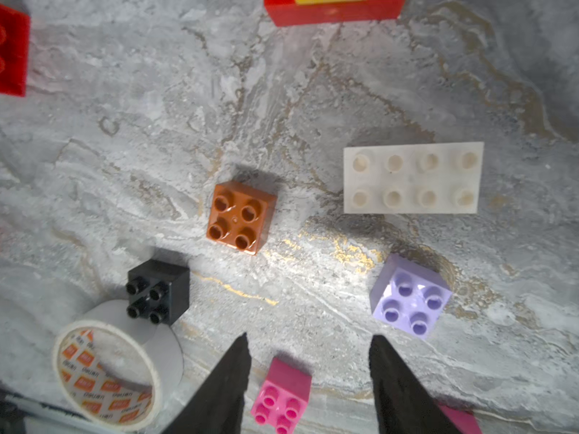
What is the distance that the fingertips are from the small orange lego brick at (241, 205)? ~7.9 cm
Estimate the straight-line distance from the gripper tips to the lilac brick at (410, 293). ~6.3 cm
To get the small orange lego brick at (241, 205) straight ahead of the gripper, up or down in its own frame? up
